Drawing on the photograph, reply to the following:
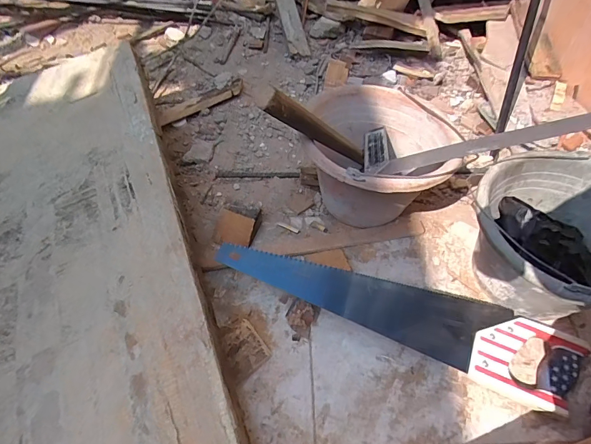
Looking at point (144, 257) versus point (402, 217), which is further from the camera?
point (402, 217)

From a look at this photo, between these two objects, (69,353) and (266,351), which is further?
(266,351)

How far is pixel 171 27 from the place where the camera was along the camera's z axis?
1122 millimetres

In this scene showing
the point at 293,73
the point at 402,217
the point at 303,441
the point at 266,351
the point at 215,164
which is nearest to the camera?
the point at 303,441

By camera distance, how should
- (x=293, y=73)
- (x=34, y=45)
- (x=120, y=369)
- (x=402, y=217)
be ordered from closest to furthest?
(x=120, y=369) < (x=402, y=217) < (x=293, y=73) < (x=34, y=45)

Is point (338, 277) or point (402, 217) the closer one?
point (338, 277)

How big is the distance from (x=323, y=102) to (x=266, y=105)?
22.1 cm

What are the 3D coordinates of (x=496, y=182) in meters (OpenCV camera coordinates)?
(0.290, -0.057, 0.527)

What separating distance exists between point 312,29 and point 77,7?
0.79 meters

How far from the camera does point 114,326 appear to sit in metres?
0.46

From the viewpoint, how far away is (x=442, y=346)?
1.679 feet

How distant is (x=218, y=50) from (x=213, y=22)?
0.13 metres

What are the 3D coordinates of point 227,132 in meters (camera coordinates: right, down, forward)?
(-0.167, -0.217, 0.892)

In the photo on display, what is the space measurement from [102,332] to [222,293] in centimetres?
18.6

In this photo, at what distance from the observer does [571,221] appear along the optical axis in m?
0.58

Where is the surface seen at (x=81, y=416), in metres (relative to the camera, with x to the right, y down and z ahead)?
(-0.241, 0.219, 0.411)

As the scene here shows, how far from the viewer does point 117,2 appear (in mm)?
1126

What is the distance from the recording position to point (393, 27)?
1.02 m

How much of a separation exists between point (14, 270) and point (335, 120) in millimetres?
563

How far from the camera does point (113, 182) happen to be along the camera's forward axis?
0.59m

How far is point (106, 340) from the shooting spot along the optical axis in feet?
1.49

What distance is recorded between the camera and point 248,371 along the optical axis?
515 millimetres

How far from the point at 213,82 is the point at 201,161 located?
0.967 feet
